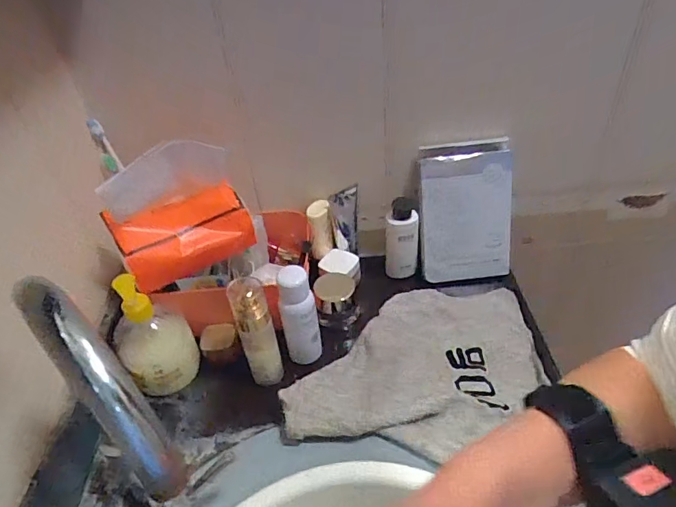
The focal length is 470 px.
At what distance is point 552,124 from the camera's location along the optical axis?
60.6 cm

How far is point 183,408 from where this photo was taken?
0.576 m

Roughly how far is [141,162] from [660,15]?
62.6cm

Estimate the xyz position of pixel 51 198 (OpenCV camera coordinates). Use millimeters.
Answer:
(-352, -68, 576)

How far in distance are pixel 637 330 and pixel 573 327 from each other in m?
0.110

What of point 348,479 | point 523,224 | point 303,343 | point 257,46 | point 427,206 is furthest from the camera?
point 523,224

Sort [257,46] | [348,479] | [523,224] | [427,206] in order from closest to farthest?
[348,479], [257,46], [427,206], [523,224]

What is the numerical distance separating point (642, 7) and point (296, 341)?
0.552 m

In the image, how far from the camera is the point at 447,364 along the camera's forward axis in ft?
1.916

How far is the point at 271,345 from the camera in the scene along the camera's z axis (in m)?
0.558

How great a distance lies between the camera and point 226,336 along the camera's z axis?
1.998 feet

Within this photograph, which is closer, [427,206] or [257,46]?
[257,46]

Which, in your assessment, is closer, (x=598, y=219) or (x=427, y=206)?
(x=427, y=206)

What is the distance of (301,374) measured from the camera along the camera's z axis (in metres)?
0.592

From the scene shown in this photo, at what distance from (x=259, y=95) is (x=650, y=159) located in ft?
1.867

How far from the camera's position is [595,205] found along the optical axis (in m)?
0.727

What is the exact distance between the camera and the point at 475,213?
670 mm

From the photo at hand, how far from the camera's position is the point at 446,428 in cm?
50.6

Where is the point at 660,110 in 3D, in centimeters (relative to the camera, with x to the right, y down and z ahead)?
(43.8, -19.5, 63.5)

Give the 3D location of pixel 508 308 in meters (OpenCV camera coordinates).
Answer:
(0.236, 0.075, 0.645)

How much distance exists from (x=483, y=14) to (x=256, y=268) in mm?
440

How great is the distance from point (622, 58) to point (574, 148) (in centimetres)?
12.3
